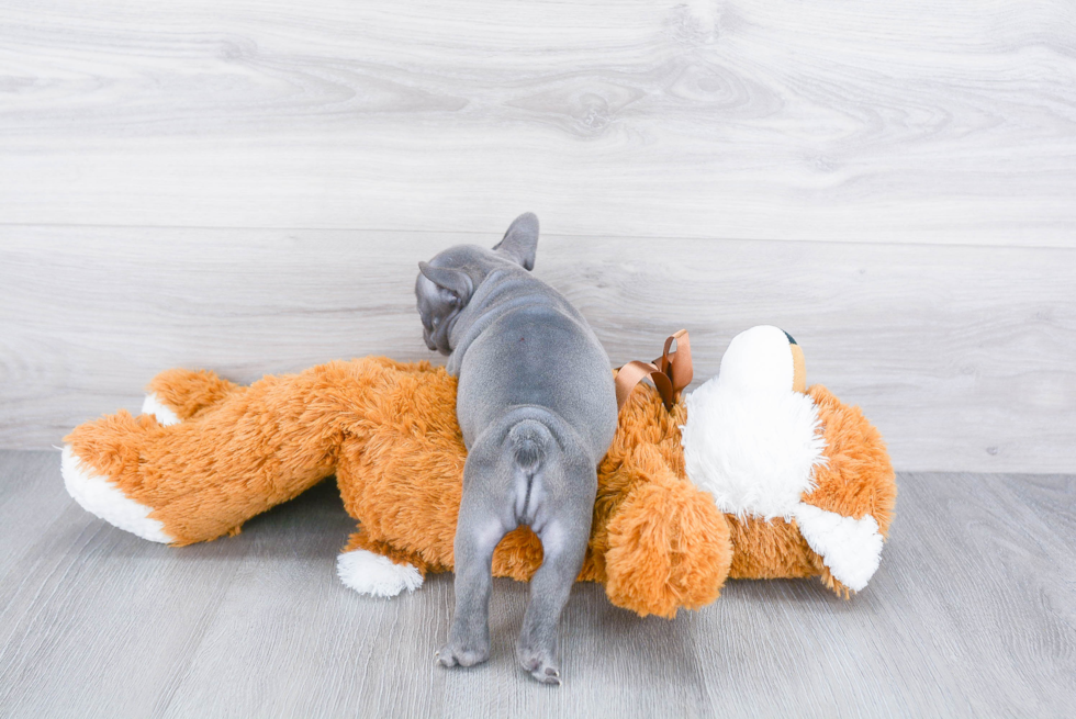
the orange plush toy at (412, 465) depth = 67.8 cm
